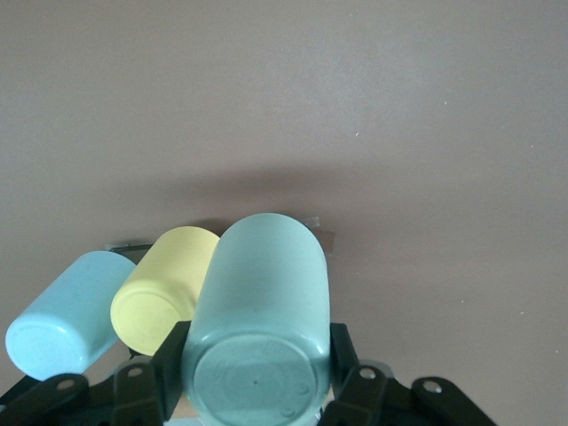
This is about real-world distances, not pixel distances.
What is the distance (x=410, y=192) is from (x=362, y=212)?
5.3cm

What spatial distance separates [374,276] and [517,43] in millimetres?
262

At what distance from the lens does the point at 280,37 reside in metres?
0.322

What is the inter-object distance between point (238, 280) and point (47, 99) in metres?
0.325

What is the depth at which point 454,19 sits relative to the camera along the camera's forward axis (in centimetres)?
31.3

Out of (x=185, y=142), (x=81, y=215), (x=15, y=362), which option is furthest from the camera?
(x=81, y=215)

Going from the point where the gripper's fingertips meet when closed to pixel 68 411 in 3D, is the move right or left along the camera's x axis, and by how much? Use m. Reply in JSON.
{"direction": "left", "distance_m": 0.052}

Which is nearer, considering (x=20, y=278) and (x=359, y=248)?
(x=359, y=248)

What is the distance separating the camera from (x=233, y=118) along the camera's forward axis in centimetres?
34.2

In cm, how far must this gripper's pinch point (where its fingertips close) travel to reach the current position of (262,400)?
3.3

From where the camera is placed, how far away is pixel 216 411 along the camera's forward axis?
0.133 m

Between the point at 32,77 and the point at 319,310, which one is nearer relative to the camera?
the point at 319,310

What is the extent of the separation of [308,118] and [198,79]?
0.114 metres

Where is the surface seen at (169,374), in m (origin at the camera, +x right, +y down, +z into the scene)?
(-0.042, 0.058, 0.124)

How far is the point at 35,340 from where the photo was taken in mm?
228

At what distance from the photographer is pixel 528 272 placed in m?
0.368

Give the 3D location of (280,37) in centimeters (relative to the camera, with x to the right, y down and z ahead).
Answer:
(-0.5, -16.7, 32.2)

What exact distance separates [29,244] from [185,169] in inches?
8.00

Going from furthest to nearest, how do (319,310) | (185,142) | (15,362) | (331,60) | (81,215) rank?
(81,215)
(185,142)
(331,60)
(15,362)
(319,310)

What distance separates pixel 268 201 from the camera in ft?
1.185

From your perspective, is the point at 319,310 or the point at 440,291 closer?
the point at 319,310

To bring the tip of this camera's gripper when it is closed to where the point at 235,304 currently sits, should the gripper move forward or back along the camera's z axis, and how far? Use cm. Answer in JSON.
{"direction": "back", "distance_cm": 2.4}

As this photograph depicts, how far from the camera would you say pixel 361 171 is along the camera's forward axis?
1.147 feet

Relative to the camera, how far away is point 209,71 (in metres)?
0.332

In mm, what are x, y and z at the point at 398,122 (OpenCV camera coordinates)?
(111, -91, 337)

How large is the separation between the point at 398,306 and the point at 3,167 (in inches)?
17.91

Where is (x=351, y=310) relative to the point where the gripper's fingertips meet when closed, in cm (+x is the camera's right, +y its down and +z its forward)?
(8.4, 4.8, 22.3)
